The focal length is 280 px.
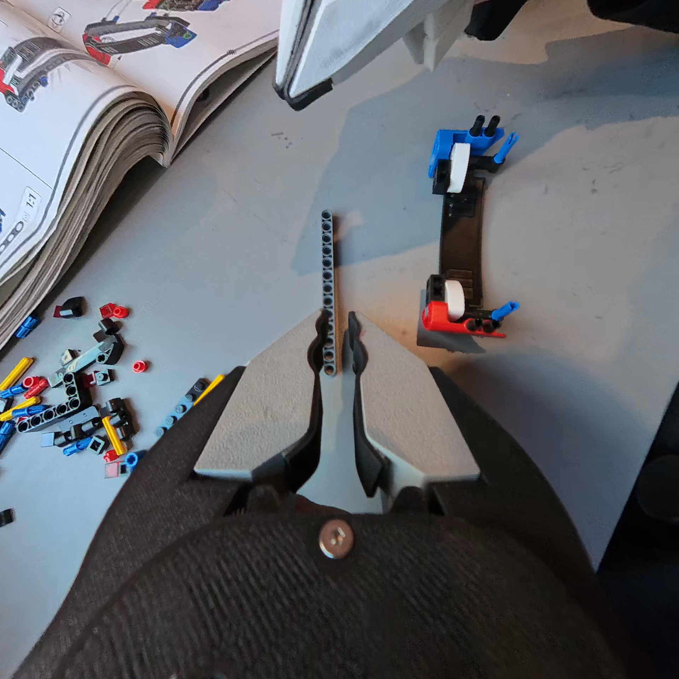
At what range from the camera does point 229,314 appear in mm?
178

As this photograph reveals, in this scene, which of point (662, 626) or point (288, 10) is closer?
point (288, 10)

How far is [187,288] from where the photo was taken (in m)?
0.184

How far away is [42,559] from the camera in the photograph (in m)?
0.158

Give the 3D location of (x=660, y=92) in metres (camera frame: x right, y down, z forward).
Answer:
(0.208, -0.160, 0.185)

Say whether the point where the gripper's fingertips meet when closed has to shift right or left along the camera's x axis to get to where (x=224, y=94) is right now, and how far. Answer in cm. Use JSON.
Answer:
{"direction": "left", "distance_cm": 8.2}

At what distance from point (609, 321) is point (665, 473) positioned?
0.080 meters

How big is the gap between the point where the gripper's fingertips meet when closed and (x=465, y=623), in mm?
126

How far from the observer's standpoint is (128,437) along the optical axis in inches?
6.47

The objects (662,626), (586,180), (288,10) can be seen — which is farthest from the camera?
(586,180)

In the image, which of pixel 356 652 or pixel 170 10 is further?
pixel 170 10

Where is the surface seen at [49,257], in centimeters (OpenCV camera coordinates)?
(-17.7, -5.0, 17.3)

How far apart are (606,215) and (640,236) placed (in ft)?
0.072

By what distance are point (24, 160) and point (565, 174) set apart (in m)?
0.325

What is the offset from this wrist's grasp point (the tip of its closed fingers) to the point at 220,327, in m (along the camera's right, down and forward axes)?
(-0.073, 0.008, 0.025)

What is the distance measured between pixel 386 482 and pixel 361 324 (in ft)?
0.207

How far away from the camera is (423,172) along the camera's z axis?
18.7 cm

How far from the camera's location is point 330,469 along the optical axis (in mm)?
157

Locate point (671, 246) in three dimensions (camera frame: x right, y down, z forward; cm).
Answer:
(19.3, -5.4, 16.6)

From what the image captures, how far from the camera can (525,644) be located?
0.129 ft

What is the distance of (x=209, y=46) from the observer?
0.195 m

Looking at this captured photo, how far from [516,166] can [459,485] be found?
8.12 inches

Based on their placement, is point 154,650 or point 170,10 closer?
point 154,650

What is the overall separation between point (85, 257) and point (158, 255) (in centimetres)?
5.2

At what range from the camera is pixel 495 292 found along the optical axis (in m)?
0.169

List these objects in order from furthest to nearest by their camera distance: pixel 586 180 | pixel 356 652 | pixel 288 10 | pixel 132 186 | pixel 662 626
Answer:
pixel 132 186 → pixel 586 180 → pixel 662 626 → pixel 288 10 → pixel 356 652

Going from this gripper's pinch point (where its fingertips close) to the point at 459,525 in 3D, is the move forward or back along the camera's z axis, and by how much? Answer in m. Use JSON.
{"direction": "back", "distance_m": 0.101}
